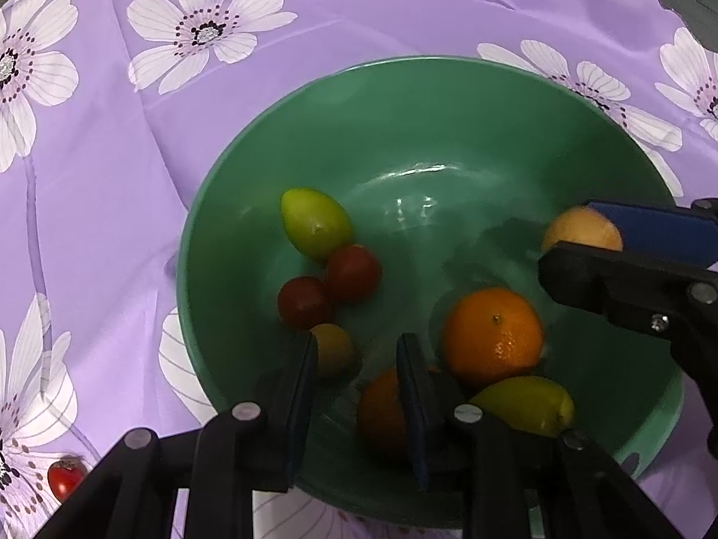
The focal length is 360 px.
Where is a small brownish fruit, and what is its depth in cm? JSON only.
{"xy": [334, 350], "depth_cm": 15.7}
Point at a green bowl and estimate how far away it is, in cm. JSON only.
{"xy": [419, 114], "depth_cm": 19.5}
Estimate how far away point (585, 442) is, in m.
0.06
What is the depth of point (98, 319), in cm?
17.8
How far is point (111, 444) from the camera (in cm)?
15.4
